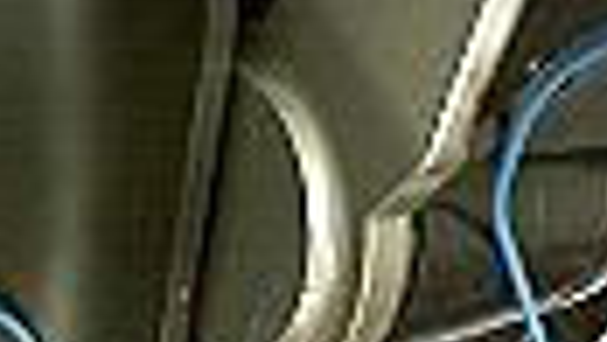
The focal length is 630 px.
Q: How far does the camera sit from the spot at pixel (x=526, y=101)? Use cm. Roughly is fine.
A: 15 centimetres.
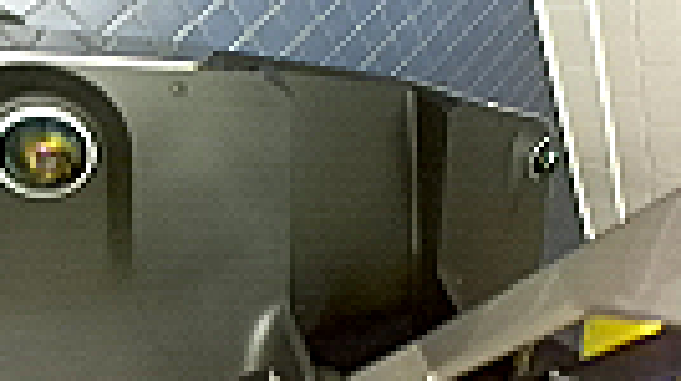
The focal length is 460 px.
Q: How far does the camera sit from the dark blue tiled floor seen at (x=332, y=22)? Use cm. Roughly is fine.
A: 67 centimetres.
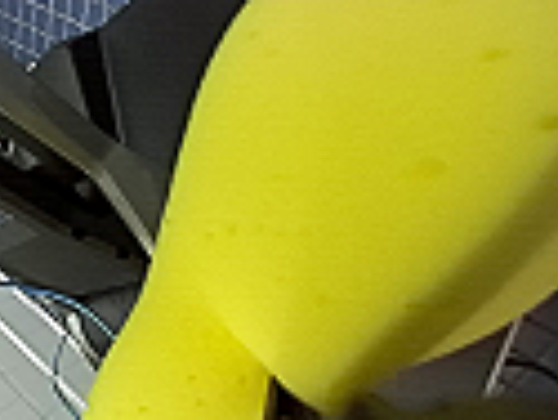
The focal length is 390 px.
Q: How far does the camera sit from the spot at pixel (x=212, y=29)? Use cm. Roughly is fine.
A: 36 centimetres.
